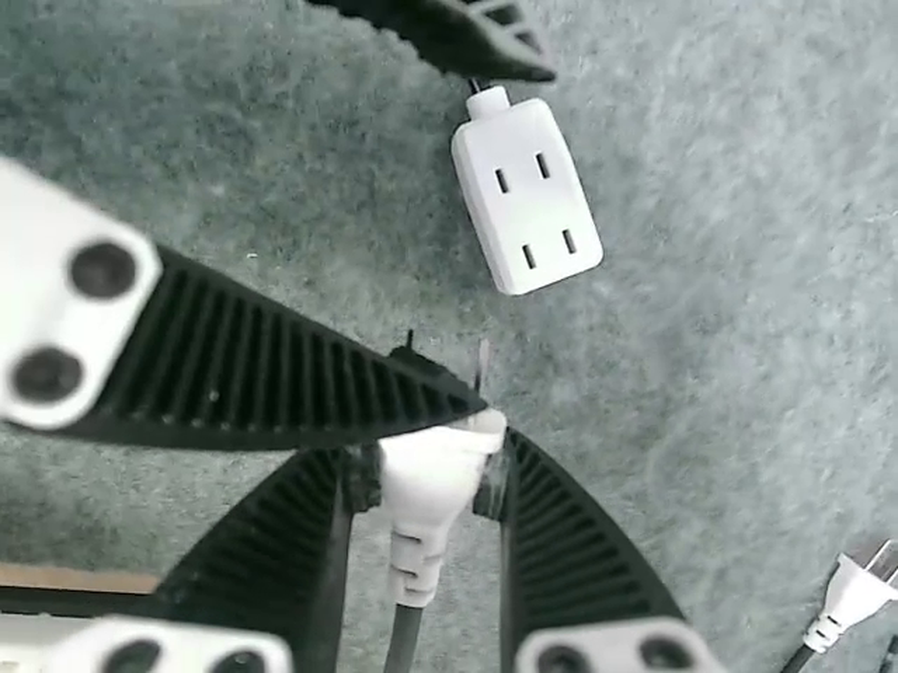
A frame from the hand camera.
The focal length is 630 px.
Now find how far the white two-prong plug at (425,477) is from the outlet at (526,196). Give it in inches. 3.7
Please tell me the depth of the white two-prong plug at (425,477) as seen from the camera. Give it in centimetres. 12.2
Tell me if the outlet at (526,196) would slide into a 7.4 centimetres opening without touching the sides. yes
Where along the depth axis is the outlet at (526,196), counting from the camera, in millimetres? 184
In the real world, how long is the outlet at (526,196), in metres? 0.061
